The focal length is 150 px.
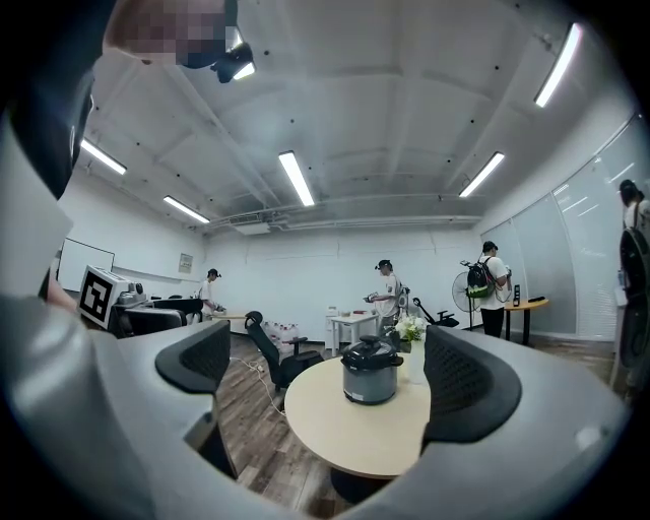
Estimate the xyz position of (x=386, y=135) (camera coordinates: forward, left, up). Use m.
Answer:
(2.293, -1.157, 2.189)

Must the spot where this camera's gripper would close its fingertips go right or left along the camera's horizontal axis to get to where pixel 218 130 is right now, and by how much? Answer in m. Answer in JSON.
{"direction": "left", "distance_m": 1.684}

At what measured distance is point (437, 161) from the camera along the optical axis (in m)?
2.691

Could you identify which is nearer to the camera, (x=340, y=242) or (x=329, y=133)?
(x=329, y=133)

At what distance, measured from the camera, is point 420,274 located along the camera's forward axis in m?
3.352

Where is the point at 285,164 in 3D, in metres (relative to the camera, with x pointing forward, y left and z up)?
(1.833, 0.500, 1.197)

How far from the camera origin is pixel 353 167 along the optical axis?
3067mm

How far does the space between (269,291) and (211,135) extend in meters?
3.657

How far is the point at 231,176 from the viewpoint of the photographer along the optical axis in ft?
9.224

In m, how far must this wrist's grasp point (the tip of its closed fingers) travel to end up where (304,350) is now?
3.470

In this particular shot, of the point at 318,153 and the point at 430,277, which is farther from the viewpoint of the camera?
the point at 430,277

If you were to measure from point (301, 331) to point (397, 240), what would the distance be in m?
3.307

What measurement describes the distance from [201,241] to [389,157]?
614.4 centimetres

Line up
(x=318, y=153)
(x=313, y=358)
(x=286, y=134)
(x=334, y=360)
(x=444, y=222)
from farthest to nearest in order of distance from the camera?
(x=444, y=222) → (x=318, y=153) → (x=286, y=134) → (x=313, y=358) → (x=334, y=360)

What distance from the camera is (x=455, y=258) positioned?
326.1 centimetres

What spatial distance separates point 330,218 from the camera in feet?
13.207

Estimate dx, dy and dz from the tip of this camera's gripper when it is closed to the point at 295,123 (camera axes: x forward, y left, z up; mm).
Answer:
(1938, 462, 2203)

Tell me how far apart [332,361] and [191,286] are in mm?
5271

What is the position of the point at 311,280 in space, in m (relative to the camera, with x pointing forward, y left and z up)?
(3.764, 0.308, -0.662)

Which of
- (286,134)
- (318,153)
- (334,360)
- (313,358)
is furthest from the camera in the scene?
(318,153)

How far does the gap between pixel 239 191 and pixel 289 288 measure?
273.9 centimetres

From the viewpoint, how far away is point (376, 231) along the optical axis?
384.7 cm

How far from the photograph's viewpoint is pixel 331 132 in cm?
227.0

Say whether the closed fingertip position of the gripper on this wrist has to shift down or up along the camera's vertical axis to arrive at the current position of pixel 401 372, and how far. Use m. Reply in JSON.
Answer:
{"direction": "down", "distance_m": 0.656}

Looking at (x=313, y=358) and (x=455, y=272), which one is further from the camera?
(x=455, y=272)

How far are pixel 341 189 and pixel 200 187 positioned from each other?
3515 mm

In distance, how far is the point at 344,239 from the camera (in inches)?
154.59
